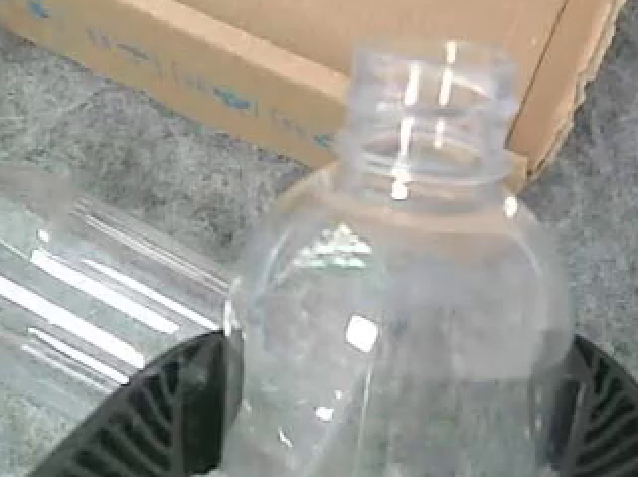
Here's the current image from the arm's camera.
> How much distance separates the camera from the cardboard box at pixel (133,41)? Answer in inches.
8.3 in.
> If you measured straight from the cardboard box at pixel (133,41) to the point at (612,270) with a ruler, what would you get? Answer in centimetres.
13.0 cm.
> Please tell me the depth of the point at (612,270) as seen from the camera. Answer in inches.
9.0 in.
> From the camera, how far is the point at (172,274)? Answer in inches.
9.0 in.
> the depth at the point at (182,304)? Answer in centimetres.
22.6 cm.
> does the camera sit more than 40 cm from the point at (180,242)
No.
